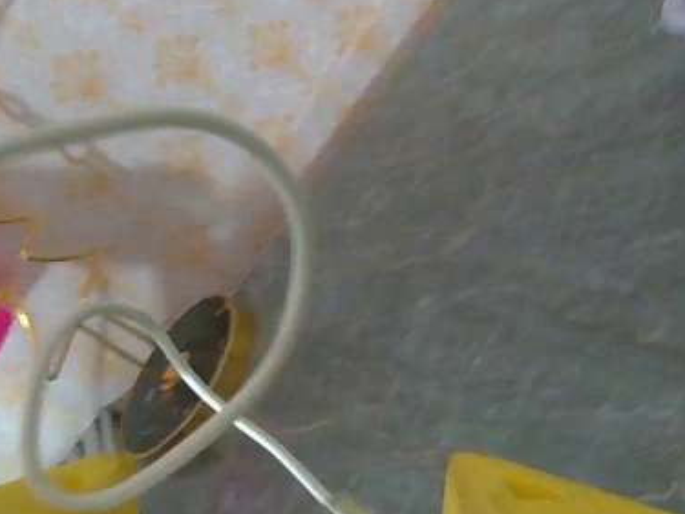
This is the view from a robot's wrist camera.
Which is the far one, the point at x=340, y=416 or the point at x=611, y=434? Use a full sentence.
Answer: Looking at the point at x=340, y=416 and the point at x=611, y=434, the one further back is the point at x=340, y=416.
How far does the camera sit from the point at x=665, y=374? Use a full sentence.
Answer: The distance from the camera to the point at x=665, y=374 is 30.0cm.
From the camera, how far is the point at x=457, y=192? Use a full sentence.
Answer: The estimated depth of the point at x=457, y=192 from the camera is 48.3cm.
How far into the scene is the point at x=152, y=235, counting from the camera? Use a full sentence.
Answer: Relative to the camera, the point at x=152, y=235 sits at a depth of 70.2cm.
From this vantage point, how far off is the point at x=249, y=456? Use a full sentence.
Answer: From the viewpoint of this photo, the point at x=249, y=456 is 48.6cm away.
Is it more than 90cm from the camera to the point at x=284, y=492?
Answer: No.
